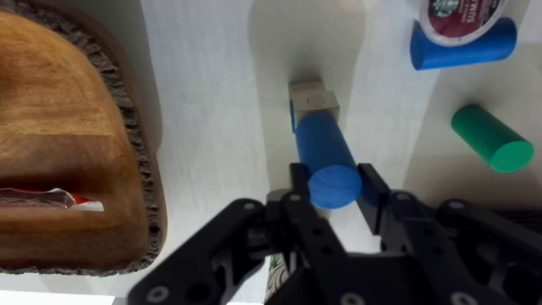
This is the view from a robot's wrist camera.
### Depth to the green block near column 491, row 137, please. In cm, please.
22.7 cm

